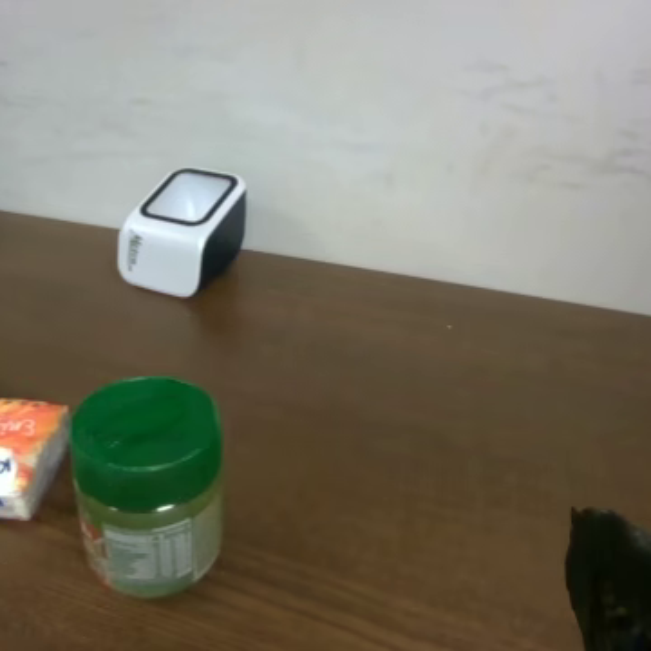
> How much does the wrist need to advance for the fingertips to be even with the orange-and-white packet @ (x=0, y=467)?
17.7 cm
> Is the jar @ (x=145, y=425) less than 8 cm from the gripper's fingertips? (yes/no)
no
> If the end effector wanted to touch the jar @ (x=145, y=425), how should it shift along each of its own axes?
5.1 cm left, then 7.4 cm down, then 14.0 cm forward
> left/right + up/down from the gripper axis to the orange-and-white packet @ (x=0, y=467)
14.0 cm left, then 12.7 cm down
